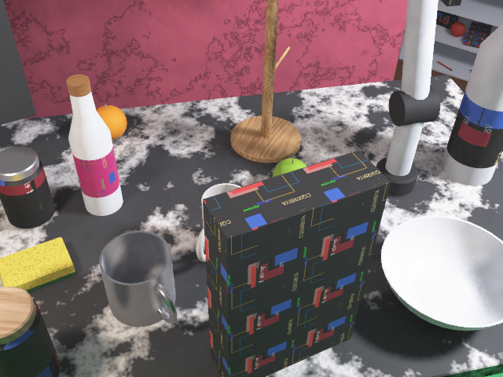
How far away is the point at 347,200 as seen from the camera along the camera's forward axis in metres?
0.537

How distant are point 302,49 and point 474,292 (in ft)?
2.634

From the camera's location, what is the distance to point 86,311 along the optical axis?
762mm

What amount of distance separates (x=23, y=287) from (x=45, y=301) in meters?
0.035

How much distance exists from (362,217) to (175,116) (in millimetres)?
613

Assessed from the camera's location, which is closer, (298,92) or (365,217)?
(365,217)

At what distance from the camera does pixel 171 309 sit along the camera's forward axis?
27.26 inches

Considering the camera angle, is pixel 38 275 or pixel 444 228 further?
pixel 444 228

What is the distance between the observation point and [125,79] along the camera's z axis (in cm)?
134.9

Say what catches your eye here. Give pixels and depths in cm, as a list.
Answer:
- box (290, 263): 56.1 cm
- sponge (37, 266): 78.4 cm

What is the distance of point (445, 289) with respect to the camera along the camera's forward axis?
31.40 inches

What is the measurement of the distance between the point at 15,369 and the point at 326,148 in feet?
2.085

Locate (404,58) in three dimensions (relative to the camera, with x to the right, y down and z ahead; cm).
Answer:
(22.4, -19.1, 82.4)

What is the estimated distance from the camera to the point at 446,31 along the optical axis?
2673 mm

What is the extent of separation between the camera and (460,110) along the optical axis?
36.01 inches

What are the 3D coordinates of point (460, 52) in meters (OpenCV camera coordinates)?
(1.048, -0.685, 2.825)

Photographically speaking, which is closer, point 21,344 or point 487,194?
point 21,344

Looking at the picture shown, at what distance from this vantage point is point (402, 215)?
0.910 metres
